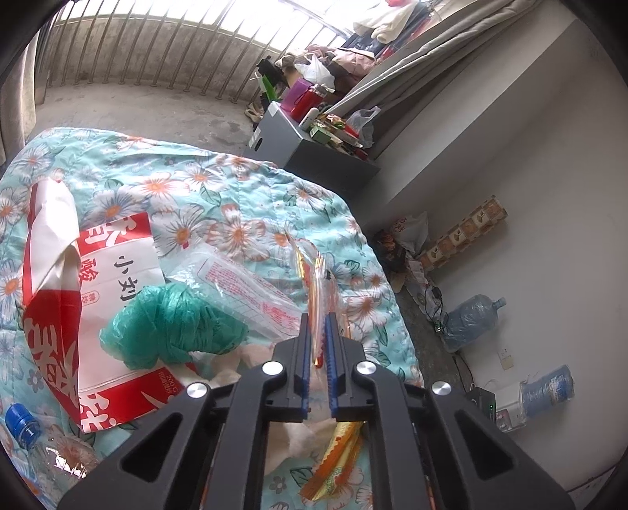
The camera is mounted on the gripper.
Ranking the floral quilt at 220,196 and the grey box at 306,153 by depth, the farther comes out as the grey box.
The actual distance between the spot at 118,175 and the crumpled green bag at 173,326 is close to 210 mm.
From the lens, the crumpled green bag at 173,326 is about 119 mm away.
The spot at 284,124 sits 896 mm from the camera.
